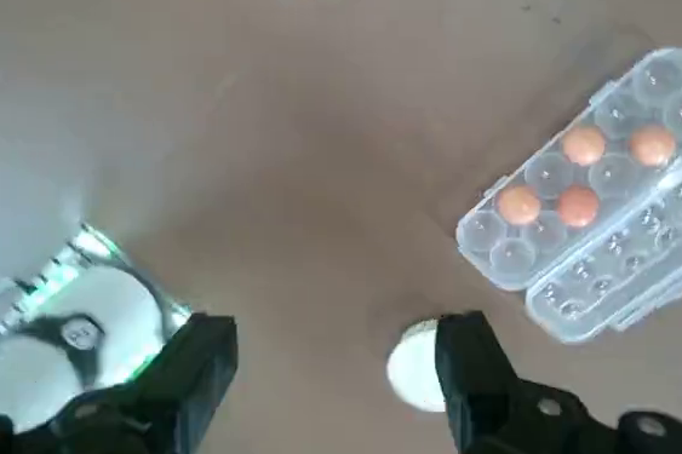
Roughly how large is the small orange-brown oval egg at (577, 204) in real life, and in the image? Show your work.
Real span: about 4.4 cm
Edges: (572, 227), (582, 187)
Span in the image = sqrt((582 - 572)^2 + (227 - 187)^2) = 41 px
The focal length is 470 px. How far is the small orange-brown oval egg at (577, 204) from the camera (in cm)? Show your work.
Depth = focal length * real span / span in the image = 470 * 4.4 / 41 = 50.4 cm
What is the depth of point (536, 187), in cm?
51.8
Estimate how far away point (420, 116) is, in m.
0.536
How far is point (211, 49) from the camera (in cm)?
54.6
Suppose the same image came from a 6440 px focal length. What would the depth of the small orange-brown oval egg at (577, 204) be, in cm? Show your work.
Depth = focal length * real span / span in the image = 6440 * 4.4 / 41 = 691.1 cm
